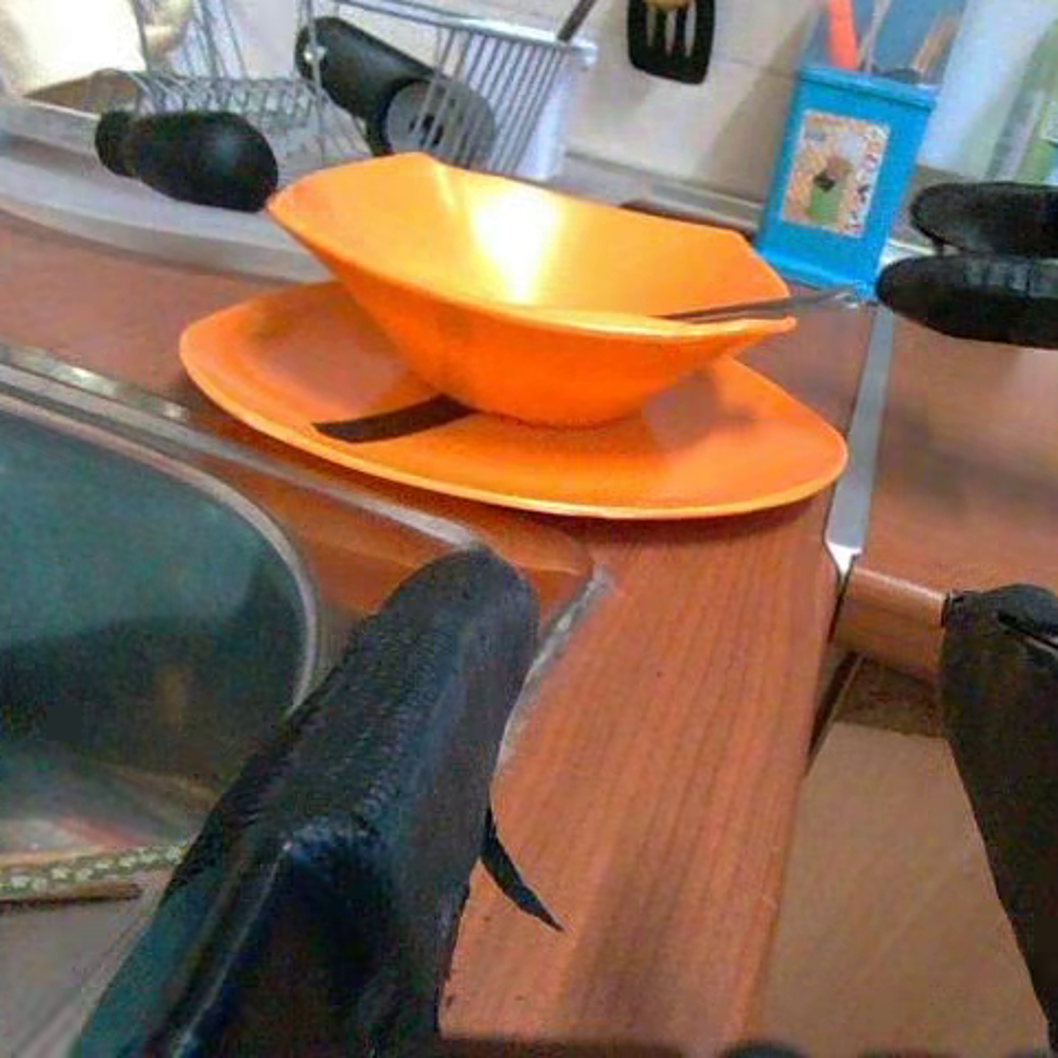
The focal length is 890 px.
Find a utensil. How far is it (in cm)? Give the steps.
Location: (668, 31)
Opposite edges: (629, 41), (710, 41)
Apparent span = 710 − 629 = 81 px
True span ≈ 7.1 cm
Depth = focal length × true span ÷ apparent span = 890 × 7.1 ÷ 81 = 78.0 cm
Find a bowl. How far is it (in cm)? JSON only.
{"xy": [530, 254], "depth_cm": 38.9}
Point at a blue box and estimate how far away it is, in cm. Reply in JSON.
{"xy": [854, 133], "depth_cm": 60.4}
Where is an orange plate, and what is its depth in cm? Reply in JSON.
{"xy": [289, 358], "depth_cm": 30.8}
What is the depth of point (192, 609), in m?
0.263
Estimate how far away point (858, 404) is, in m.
0.443
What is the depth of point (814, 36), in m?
0.650
